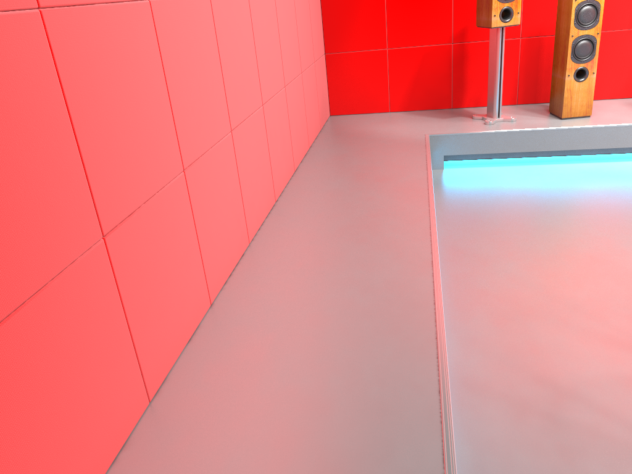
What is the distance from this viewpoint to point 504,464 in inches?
59.2

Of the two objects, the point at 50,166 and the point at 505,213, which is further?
the point at 505,213

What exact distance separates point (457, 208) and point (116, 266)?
2261mm

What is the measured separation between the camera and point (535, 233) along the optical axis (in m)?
2.78

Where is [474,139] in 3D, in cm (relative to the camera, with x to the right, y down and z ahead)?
(108, -66, 372)

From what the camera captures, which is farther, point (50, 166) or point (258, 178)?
point (258, 178)

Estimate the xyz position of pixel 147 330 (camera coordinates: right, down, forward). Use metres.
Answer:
(-0.46, 0.25, 1.49)

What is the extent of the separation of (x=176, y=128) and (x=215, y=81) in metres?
0.41

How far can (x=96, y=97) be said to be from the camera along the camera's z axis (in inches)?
49.9

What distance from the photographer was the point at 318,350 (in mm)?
1641

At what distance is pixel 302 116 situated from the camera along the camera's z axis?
138 inches

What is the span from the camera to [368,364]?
156cm

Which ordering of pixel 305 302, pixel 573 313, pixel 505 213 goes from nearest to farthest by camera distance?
pixel 305 302 → pixel 573 313 → pixel 505 213

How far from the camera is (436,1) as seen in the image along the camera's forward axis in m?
4.11

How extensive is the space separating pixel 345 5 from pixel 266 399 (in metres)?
3.57

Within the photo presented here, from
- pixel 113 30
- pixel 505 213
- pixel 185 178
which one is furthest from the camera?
pixel 505 213

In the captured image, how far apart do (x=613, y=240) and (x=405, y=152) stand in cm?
131

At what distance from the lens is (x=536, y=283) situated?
2.35 metres

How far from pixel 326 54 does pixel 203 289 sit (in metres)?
3.06

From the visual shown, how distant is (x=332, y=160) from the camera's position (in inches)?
135

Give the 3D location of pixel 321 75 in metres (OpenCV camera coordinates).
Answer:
(0.05, -1.25, 4.25)

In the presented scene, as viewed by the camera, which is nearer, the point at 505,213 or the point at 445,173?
the point at 505,213

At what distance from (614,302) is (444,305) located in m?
0.66
